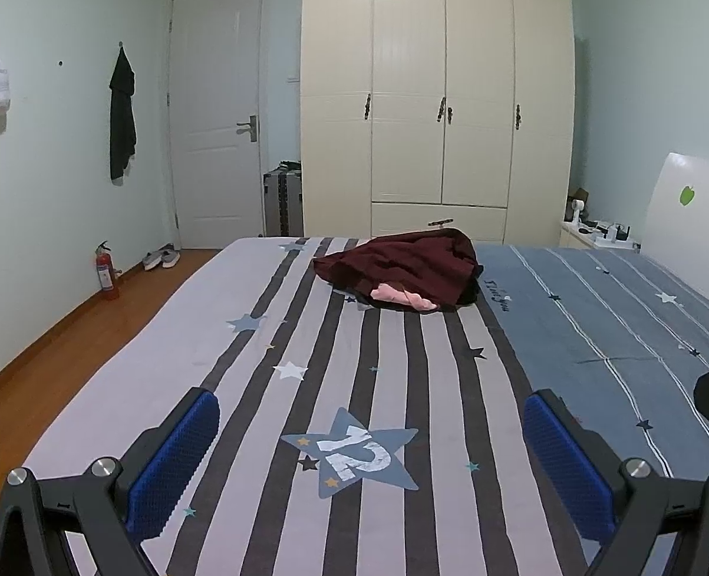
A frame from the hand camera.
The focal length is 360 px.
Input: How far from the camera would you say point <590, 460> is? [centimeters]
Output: 7.0 centimeters.
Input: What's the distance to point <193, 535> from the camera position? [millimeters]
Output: 228 millimeters.
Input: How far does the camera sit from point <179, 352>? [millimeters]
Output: 462 millimeters.
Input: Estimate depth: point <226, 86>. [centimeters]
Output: 241.9 centimeters.
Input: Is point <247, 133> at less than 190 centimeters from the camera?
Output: No.
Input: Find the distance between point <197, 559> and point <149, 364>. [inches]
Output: 11.6 inches.
